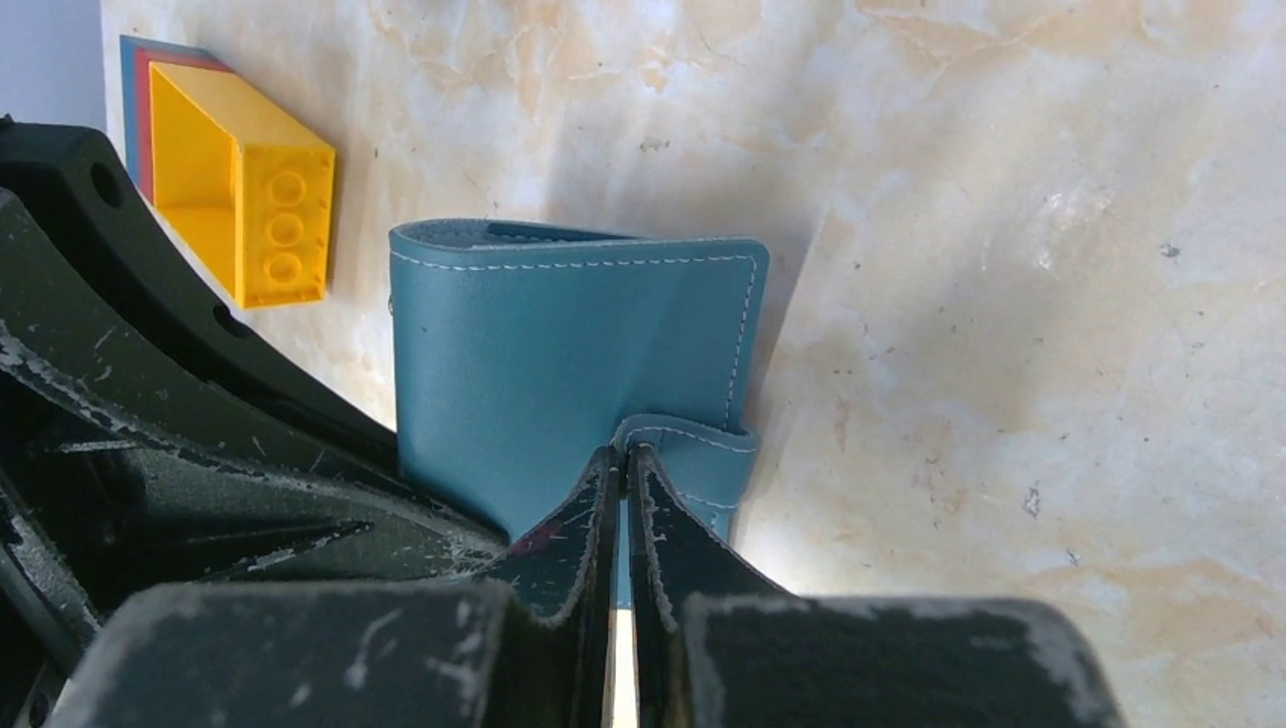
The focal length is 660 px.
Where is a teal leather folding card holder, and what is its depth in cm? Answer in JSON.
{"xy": [573, 332], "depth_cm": 13.4}
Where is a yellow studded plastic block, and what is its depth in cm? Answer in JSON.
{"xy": [243, 166], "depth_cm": 22.2}
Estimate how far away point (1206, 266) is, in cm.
10.2
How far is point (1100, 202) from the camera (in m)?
0.109
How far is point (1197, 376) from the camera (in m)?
0.105
